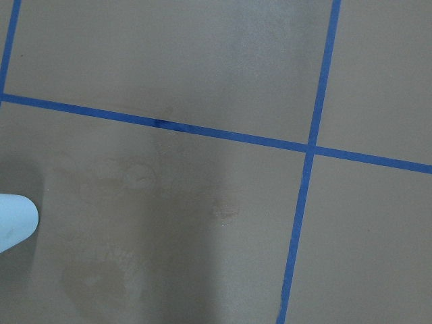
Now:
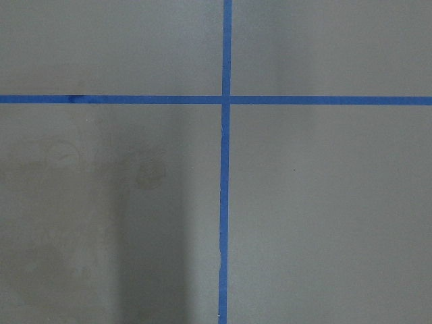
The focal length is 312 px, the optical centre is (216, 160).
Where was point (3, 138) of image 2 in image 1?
[84, 150]
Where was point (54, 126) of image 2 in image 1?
[136, 147]
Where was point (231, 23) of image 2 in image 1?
[327, 74]
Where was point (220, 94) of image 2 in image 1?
[306, 142]
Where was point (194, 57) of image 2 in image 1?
[286, 101]
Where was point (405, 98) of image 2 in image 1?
out of view
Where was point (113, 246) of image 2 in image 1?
[175, 275]
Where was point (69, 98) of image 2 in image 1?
[155, 121]
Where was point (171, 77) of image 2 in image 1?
[259, 117]
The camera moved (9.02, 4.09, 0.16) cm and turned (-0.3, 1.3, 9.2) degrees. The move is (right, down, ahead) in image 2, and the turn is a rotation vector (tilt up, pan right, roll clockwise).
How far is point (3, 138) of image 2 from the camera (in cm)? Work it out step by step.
Match in image 1: (84, 150)
Lens distortion: small
Without the rotation = (84, 150) rotated by (0.3, -1.3, -9.2) degrees = (76, 170)
Parallax in x = 76 − 3 = 73 px
Pixels from centre = 76 − 216 = -140 px
Depth = (focal length × move right − pixels from centre × move ahead) ÷ parallax = (312 × 9.02 − (-140) × 0.16) ÷ 73 = (2814.24 − (-22.4)) ÷ 73 = 2836.64 ÷ 73 = 38.9 cm
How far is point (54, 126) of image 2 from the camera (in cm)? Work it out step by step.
Match in image 1: (136, 147)
Lens distortion: small
Without the rotation = (136, 147) rotated by (0.3, -1.3, -9.2) degrees = (127, 159)
Parallax in x = 127 − 54 = 73 px
Pixels from centre = 127 − 216 = -89 px
Depth = (focal length × move right − pixels from centre × move ahead) ÷ parallax = (312 × 9.02 − (-89) × 0.16) ÷ 73 = (2814.24 − (-14.24)) ÷ 73 = 2828.48 ÷ 73 = 38.7 cm
